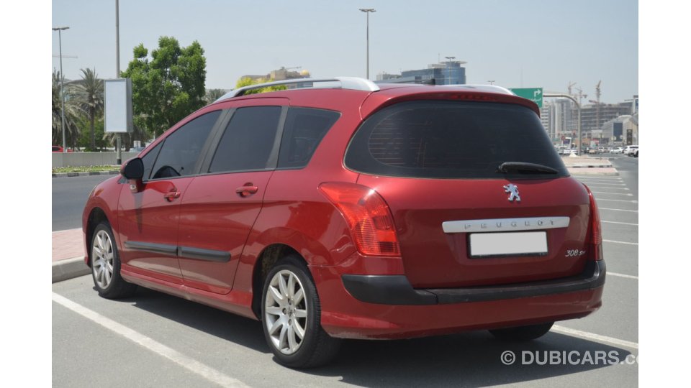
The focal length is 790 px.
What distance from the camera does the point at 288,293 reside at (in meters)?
4.60

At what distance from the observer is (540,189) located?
452 centimetres

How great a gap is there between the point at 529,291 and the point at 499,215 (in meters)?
0.45

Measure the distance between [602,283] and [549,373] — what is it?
633 millimetres

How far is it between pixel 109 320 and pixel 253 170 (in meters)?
1.84

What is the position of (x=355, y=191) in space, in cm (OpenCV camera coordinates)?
(5, -1, 420)

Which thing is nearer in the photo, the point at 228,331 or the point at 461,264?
the point at 461,264

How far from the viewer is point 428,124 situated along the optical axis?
4.42 metres

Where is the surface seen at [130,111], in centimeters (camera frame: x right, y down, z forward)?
(-1249, -479, 4569)

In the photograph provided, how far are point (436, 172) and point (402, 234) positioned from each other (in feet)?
1.42

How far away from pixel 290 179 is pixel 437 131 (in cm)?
92

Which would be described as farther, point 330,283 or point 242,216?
point 242,216

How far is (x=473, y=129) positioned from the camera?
14.8 ft

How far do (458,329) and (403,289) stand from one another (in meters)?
0.40

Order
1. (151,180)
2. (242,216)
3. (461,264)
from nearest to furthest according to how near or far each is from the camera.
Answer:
1. (461,264)
2. (242,216)
3. (151,180)

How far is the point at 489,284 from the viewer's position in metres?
4.29

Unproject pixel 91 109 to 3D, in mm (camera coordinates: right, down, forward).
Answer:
(-24419, -8117, 75438)

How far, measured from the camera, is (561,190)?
4617 millimetres

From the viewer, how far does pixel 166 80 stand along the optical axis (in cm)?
6138

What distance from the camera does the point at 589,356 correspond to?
4922 millimetres

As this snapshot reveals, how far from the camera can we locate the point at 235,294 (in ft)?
16.6

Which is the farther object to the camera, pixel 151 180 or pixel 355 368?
pixel 151 180

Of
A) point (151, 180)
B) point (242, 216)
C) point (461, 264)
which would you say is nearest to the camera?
point (461, 264)
